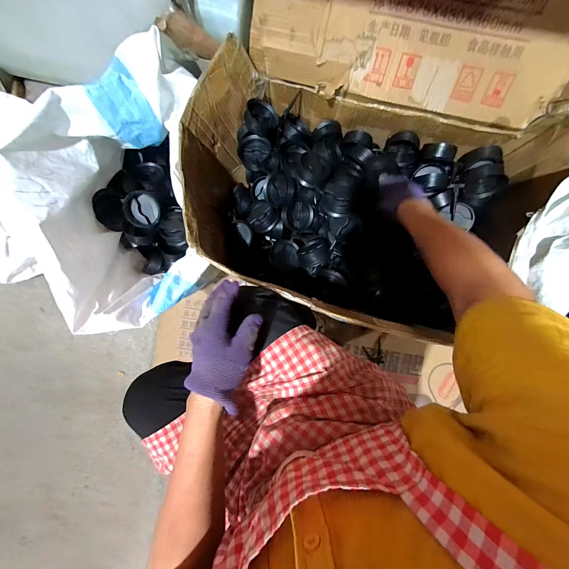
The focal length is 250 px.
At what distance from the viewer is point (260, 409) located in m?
0.414

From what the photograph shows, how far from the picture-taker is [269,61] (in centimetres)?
48.8

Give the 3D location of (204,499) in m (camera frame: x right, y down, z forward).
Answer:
(-0.085, 0.229, 0.269)

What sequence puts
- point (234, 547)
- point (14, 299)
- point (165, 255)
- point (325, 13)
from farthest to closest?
point (14, 299)
point (165, 255)
point (325, 13)
point (234, 547)

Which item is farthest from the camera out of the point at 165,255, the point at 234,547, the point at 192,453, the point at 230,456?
the point at 165,255

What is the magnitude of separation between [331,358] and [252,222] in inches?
14.25

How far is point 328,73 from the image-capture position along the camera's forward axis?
480 mm

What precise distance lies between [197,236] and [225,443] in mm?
351

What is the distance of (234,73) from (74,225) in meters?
0.422

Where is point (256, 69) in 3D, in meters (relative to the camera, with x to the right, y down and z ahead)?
(-0.056, -0.427, 0.502)

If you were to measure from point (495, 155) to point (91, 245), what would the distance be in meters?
0.862

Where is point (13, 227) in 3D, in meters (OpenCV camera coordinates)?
(-0.861, -0.180, 0.803)

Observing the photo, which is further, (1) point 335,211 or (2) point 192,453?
(1) point 335,211

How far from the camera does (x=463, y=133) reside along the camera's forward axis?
51.0 centimetres

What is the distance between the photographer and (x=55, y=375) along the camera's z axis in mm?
834

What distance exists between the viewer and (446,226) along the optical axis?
0.330m

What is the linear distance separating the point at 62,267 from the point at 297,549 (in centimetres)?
52.0

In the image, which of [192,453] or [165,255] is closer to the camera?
[192,453]

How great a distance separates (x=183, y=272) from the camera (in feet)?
1.740

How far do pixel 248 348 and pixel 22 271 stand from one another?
37.14 inches

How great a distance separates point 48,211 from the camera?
0.438 m

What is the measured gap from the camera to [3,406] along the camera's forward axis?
0.833 m

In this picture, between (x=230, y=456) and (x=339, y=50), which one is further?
(x=339, y=50)
